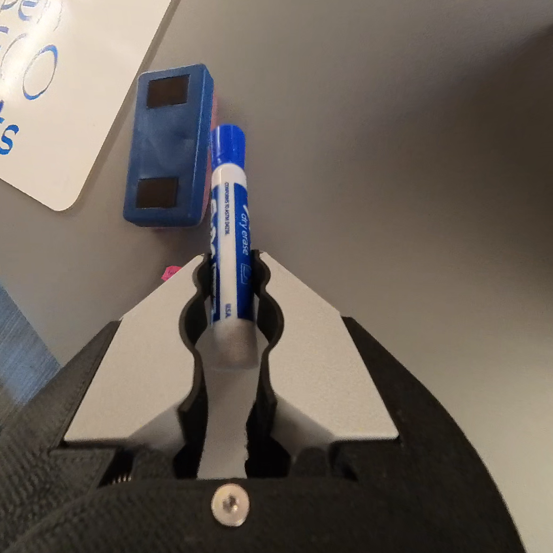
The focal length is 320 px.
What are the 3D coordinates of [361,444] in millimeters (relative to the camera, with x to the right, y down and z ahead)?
(16, 33, 65)

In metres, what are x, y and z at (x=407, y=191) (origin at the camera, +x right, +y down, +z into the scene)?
(0.074, -0.050, 0.200)

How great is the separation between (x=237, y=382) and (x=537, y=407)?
6.14 inches

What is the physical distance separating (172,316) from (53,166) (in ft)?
0.869

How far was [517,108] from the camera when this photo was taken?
0.194m

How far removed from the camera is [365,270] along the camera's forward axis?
199 mm

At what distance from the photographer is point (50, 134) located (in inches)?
10.56

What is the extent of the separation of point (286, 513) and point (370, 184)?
0.620ft

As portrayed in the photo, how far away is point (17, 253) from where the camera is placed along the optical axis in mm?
261

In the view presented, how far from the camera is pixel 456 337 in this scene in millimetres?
184

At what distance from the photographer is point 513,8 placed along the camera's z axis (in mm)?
201

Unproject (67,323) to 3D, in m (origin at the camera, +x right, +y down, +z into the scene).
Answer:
(-0.173, 0.039, 0.240)

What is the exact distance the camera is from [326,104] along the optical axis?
21.7 centimetres

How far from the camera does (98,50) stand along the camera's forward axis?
0.878 ft

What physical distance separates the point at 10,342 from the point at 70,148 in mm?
1369

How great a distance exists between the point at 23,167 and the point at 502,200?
1.219 ft

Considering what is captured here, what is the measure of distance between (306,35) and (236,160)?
139 mm

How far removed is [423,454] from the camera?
2.53 inches
